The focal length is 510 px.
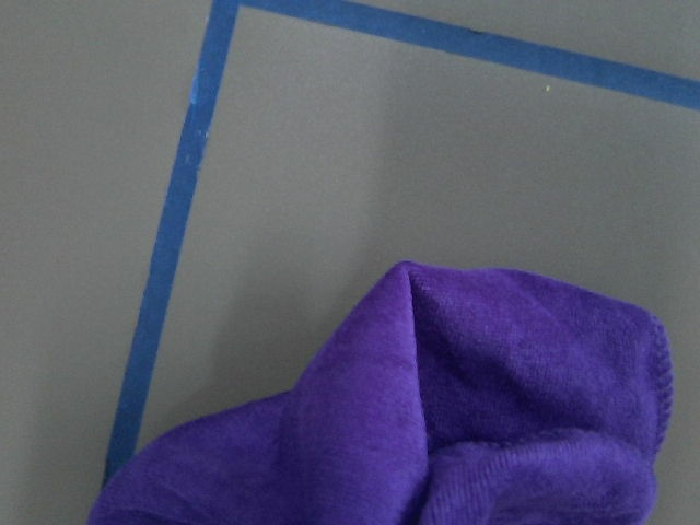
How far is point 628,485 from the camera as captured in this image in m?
0.143

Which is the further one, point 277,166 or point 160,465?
point 277,166

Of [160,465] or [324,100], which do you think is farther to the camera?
[324,100]

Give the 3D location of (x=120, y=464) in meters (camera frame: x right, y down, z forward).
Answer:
(-0.087, 0.077, 0.190)

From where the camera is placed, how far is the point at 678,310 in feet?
0.609

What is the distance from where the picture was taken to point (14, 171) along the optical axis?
18.8 centimetres

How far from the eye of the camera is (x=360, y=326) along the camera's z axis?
14.3cm

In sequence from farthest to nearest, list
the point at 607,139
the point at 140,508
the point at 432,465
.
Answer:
the point at 607,139
the point at 140,508
the point at 432,465

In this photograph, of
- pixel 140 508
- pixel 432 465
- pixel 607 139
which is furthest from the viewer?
pixel 607 139

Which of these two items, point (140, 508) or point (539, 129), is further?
point (539, 129)

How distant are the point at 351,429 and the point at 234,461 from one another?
54mm

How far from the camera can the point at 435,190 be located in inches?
7.30

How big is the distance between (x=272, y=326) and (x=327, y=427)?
0.065 metres

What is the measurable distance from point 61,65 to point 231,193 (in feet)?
0.258

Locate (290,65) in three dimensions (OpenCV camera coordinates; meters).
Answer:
(-0.022, -0.072, 0.185)

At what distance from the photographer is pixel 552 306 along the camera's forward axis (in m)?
0.162

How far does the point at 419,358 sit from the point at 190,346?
0.086 metres

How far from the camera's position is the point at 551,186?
185mm

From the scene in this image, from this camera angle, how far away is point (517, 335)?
154 millimetres

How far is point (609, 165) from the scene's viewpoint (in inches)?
7.26

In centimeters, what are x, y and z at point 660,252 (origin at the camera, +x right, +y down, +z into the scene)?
(11.3, -0.3, 18.5)

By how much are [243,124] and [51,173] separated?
74mm
